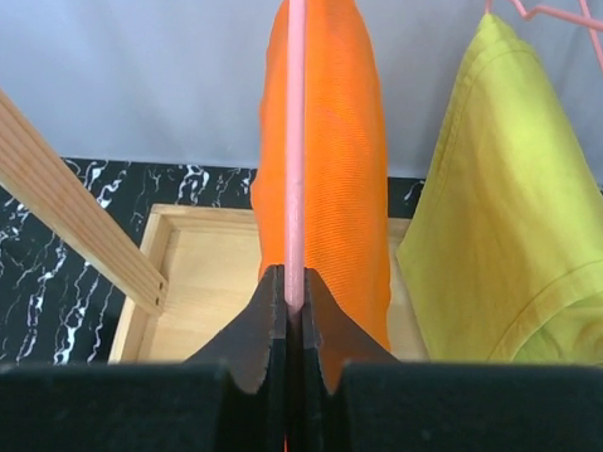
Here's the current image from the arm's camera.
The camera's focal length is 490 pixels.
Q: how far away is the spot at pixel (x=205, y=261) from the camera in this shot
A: about 675 millimetres
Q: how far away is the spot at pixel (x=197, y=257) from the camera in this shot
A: about 677 millimetres
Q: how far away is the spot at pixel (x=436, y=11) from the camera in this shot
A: about 473 millimetres
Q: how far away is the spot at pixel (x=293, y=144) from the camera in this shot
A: about 116 millimetres
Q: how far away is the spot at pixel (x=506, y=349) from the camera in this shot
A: about 328 millimetres
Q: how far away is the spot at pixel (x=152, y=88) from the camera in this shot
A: about 614 millimetres
